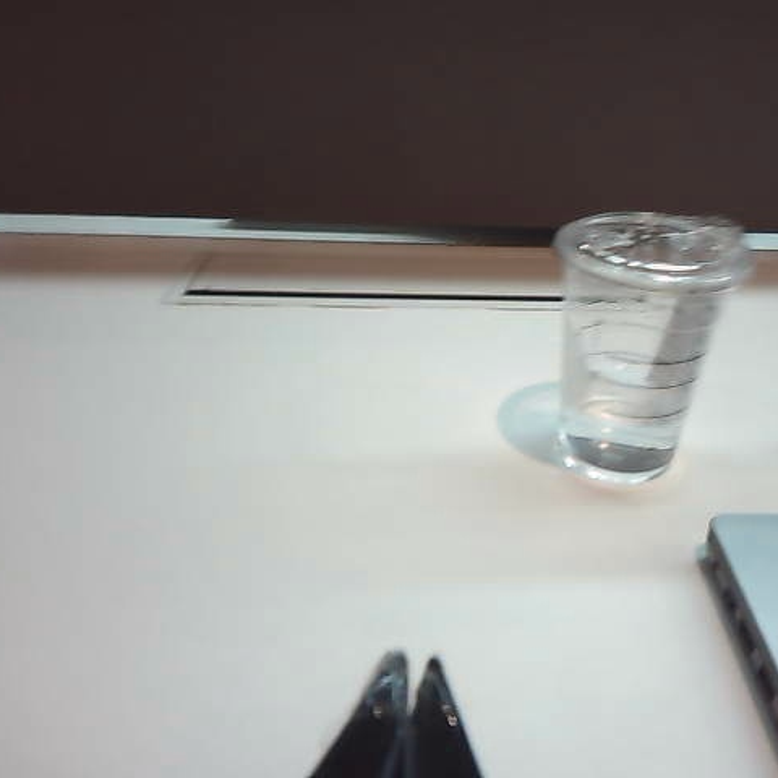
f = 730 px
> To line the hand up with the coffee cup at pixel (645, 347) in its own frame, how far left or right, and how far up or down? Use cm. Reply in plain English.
The in-plane displacement from the gripper axis to the coffee cup at pixel (645, 347) amounts to 8.4cm right and 7.4cm down.
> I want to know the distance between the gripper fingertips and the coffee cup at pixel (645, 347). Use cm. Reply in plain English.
The gap from the gripper tips to the coffee cup at pixel (645, 347) is around 28.0cm.
